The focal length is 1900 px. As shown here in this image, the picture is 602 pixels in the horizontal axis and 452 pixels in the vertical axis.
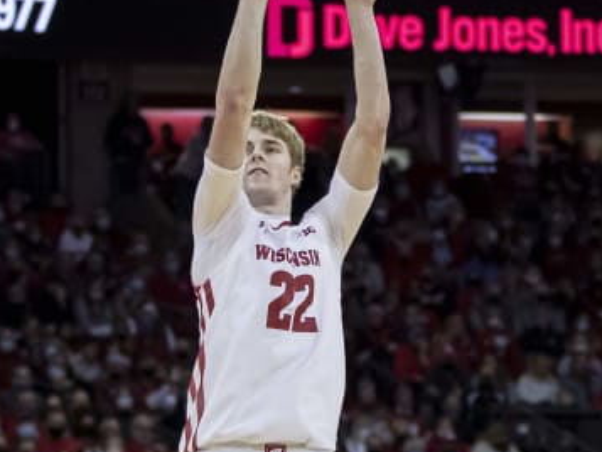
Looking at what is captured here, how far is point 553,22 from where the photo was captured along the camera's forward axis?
26652mm

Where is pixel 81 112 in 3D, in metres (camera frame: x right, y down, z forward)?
(-3.28, -1.70, 28.32)

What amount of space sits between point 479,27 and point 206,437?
66.6 feet

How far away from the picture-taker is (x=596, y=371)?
2270cm

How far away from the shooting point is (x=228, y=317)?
6565 mm

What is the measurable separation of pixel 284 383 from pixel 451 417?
48.9 feet

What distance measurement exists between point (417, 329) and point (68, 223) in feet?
14.9

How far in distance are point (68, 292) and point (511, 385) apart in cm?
528

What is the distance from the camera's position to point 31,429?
60.2ft

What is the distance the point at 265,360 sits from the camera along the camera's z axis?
645 centimetres

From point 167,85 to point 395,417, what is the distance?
1096 centimetres

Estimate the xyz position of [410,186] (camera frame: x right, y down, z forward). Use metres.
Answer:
(1.56, -0.56, 27.10)

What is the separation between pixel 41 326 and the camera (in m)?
21.3

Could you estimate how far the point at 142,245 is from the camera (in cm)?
2383

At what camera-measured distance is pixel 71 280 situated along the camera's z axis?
22546 mm

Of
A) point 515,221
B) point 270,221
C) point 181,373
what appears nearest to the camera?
point 270,221

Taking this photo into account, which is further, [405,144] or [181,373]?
[405,144]

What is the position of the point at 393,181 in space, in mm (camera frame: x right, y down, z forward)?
(1285, -620, 26389)

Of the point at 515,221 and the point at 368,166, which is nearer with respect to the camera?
the point at 368,166

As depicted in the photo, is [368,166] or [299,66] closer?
[368,166]

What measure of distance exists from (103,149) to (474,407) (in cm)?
866

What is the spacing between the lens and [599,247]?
25886 mm

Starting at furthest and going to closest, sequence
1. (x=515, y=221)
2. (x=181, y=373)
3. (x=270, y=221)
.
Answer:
1. (x=515, y=221)
2. (x=181, y=373)
3. (x=270, y=221)
